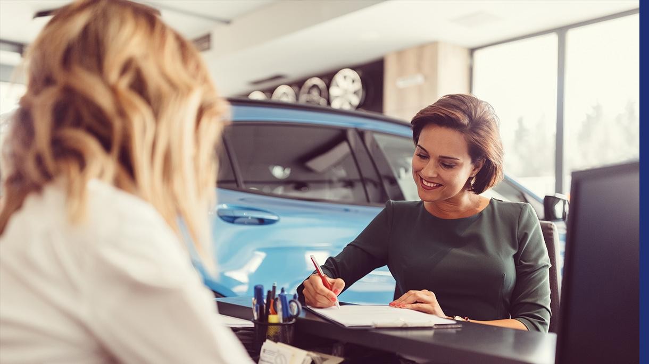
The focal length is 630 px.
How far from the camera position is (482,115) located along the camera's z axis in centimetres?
174

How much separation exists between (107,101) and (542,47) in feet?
21.6

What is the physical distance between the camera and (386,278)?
2.71 m

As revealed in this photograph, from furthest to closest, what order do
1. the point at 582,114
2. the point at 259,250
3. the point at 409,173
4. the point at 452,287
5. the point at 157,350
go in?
1. the point at 582,114
2. the point at 409,173
3. the point at 259,250
4. the point at 452,287
5. the point at 157,350

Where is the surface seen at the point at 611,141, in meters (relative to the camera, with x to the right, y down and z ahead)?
(2.68, -0.38, 5.88)

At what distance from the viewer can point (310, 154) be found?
2818mm

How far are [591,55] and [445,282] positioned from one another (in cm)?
529

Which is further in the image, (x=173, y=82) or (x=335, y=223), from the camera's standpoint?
(x=335, y=223)

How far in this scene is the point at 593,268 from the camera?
0.73 m

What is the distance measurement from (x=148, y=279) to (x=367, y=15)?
6.04 m

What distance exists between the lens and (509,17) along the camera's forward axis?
20.3ft

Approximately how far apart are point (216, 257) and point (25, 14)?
21.3ft

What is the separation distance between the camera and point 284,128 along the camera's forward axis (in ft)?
8.83

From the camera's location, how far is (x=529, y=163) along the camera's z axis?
671cm

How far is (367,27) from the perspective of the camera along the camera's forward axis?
677 cm

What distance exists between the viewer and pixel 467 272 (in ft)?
5.38

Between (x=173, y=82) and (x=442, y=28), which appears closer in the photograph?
(x=173, y=82)

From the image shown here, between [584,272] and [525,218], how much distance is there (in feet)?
3.27

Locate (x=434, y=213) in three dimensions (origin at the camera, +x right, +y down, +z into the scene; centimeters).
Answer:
(31, 9, 177)

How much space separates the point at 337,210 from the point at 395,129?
1.80 feet

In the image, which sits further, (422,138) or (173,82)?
(422,138)

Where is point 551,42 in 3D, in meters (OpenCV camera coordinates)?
(2.35, -1.44, 6.53)

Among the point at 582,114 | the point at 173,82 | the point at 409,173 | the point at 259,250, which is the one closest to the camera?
the point at 173,82
